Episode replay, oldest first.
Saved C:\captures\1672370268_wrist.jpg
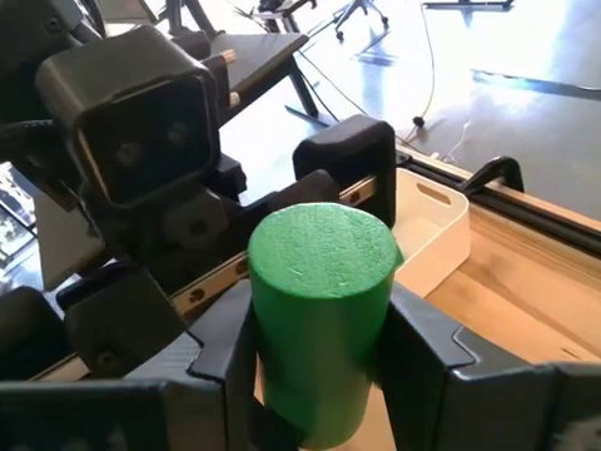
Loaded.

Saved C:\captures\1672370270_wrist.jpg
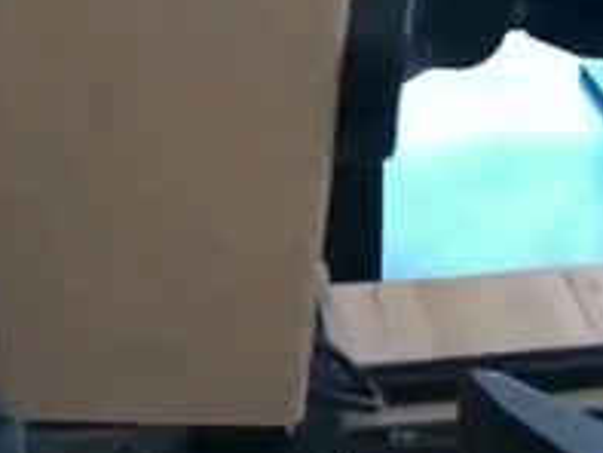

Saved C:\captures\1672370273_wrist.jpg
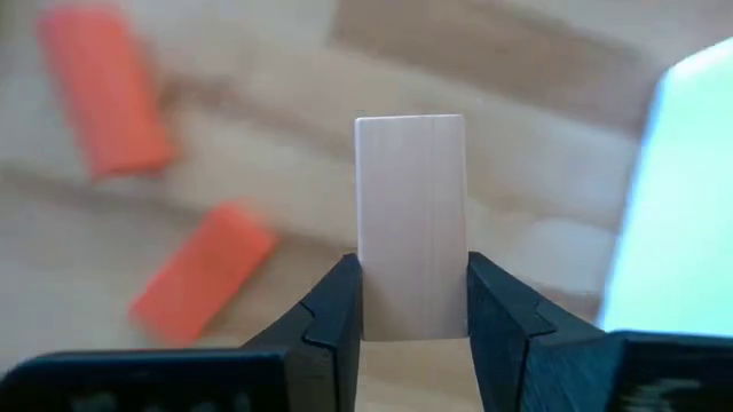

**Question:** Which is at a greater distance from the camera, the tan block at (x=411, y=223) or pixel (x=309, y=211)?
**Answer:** pixel (x=309, y=211)

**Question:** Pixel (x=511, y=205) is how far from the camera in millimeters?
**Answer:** 194

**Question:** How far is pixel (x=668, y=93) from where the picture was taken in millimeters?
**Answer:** 198

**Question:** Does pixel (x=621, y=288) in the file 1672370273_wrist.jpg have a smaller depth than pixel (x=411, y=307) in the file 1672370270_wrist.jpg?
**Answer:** Yes.

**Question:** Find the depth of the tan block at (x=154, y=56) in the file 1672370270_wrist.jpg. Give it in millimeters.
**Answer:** 81

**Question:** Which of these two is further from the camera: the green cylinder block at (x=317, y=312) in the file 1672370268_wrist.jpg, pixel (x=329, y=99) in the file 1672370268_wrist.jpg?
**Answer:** pixel (x=329, y=99) in the file 1672370268_wrist.jpg

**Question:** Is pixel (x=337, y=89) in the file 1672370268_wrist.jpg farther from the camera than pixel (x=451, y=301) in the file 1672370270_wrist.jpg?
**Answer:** Yes.

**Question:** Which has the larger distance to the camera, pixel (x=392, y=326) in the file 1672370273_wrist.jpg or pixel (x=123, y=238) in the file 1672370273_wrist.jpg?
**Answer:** pixel (x=123, y=238) in the file 1672370273_wrist.jpg

